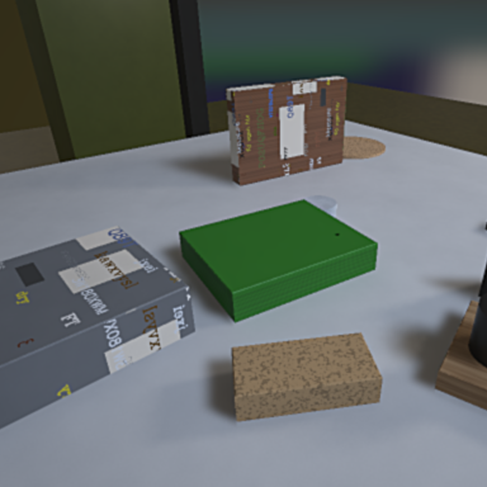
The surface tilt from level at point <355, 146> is 0 degrees.
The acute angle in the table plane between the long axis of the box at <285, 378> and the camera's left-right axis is 4 degrees.
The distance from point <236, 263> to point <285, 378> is 10.9 cm.
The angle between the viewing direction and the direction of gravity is 61 degrees.
